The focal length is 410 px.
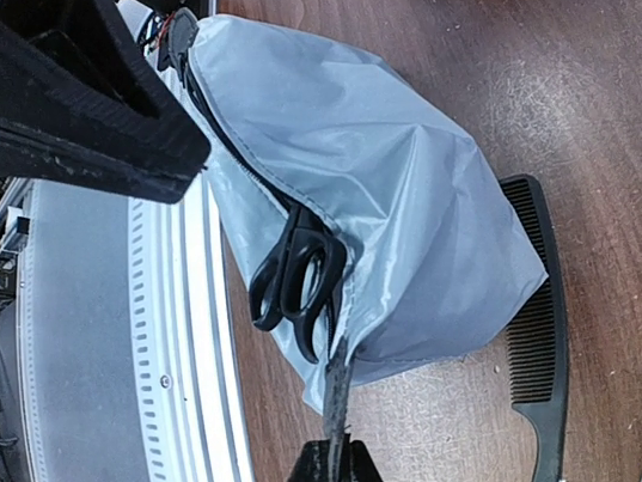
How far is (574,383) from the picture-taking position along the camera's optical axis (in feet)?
0.48

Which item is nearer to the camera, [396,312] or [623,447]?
[396,312]

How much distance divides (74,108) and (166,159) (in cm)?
2.3

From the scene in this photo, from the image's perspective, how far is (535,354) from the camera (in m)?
0.16

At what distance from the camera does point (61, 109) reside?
0.06m

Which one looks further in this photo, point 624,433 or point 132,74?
point 624,433

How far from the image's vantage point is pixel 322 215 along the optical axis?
0.393 ft

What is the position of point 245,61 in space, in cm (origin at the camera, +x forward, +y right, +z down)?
(12.1, -2.4, -5.8)

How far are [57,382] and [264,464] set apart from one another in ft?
1.18

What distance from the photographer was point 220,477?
0.25 m

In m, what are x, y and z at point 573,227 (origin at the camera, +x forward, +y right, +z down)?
(0.158, 0.113, -0.006)

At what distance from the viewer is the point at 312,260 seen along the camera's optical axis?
0.12m

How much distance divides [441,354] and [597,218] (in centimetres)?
10.4

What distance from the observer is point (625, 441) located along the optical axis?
0.13 meters

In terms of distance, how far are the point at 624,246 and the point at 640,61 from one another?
0.10m

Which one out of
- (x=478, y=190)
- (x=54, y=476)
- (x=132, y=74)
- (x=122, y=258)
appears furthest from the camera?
(x=54, y=476)

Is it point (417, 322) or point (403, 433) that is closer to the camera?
point (417, 322)

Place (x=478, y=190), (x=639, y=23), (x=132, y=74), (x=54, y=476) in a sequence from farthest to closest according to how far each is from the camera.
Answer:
(x=54, y=476) > (x=639, y=23) > (x=478, y=190) > (x=132, y=74)

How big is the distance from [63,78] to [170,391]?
278 millimetres

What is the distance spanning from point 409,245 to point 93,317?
0.39 metres

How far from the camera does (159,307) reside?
0.31m

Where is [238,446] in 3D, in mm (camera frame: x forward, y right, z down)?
(245, -56, 138)

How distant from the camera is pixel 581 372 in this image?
145mm
